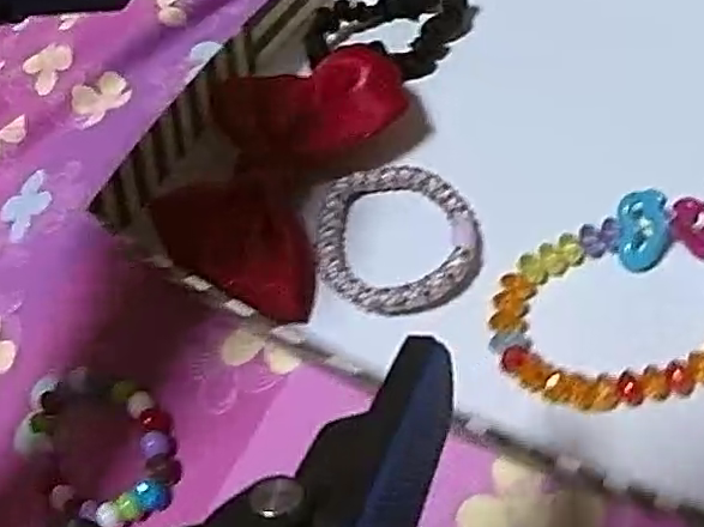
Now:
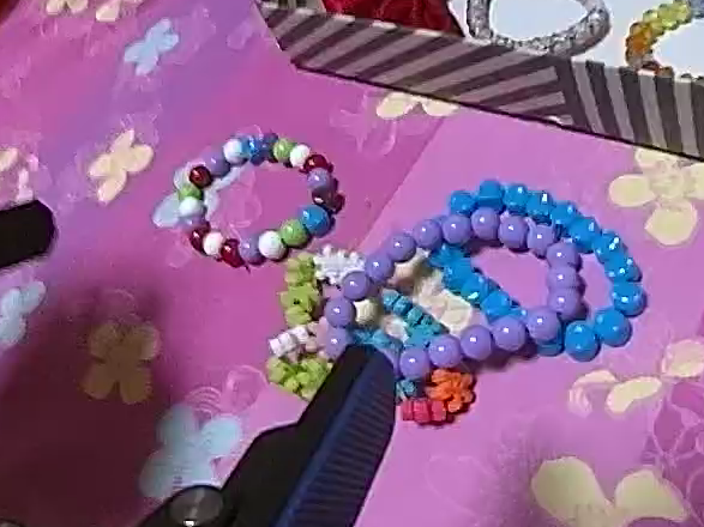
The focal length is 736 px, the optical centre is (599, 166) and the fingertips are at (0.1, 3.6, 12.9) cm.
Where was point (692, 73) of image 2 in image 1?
[568, 369]
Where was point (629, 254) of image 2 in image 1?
out of view
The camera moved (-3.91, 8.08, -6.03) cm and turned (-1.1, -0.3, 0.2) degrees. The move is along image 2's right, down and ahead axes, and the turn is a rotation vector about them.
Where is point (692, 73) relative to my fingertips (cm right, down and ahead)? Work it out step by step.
Match in image 1: (568, 369)
Lens distortion: small
Without the rotation = (568, 369) rotated by (1.1, 0.3, -0.2) degrees = (573, 354)
Disparity in y = 354 - 73 = 281 px
Pixels from centre = 354 - 166 = 188 px
Depth = (focal length * move down - pixels from centre * move ahead) / disparity = (736 * 8.08 - 188 * (-6.03)) / 281 = (5946.88 - (-1133.64)) / 281 = 7080.52 / 281 = 25.2 cm
Right of the camera = (x - centre x) * depth / focal length = (692 - 599) * 25.2 / 736 = 3.2 cm
Down from the camera = (y - centre y) * depth / focal length = (73 - 166) * 25.2 / 736 = -3.2 cm
From the fingertips = (right, down, depth) - fingertips = (3.2, -3.2, 25.2) - (0.1, 3.6, 12.9) = (3.1, -6.8, 12.3) cm
Between the fingers? no
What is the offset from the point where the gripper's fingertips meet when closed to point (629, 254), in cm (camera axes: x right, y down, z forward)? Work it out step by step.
Match in image 1: out of view, so can't triangulate
Estimated depth: about 21.3 cm
Right of the camera = (x - centre x) * depth / focal length = (629 - 599) * 21.3 / 736 = 0.9 cm
Down from the camera = (y - centre y) * depth / focal length = (254 - 166) * 21.3 / 736 = 2.5 cm
From the fingertips = (right, down, depth) - fingertips = (0.9, 2.5, 21.3) - (0.1, 3.6, 12.9) = (0.8, -1.1, 8.4) cm
Between the fingers? no
